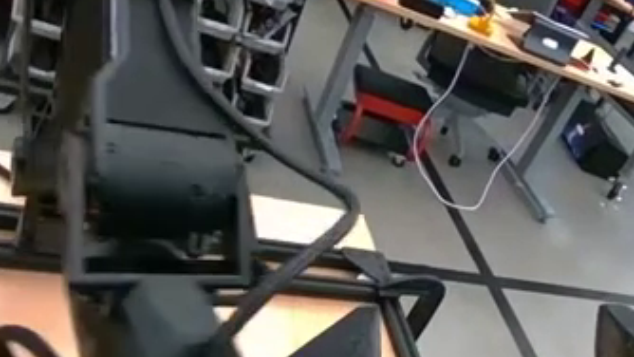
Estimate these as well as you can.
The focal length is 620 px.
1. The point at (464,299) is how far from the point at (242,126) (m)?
2.07
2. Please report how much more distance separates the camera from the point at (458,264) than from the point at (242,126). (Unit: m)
2.10
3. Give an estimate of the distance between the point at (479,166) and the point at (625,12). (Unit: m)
1.54
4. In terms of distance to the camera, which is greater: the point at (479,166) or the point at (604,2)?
point at (604,2)
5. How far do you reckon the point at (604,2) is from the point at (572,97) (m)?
1.64
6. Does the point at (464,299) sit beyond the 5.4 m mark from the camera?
no
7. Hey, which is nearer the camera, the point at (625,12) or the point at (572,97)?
point at (572,97)
